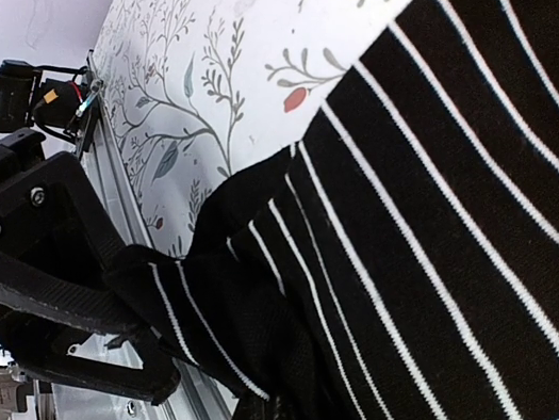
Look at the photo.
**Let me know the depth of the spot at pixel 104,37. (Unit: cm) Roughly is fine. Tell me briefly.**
Close to 45 centimeters.

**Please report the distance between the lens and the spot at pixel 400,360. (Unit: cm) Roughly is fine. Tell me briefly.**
Approximately 7 centimeters.

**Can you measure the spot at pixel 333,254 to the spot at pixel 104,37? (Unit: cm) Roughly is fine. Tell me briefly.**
That's roughly 52 centimeters.

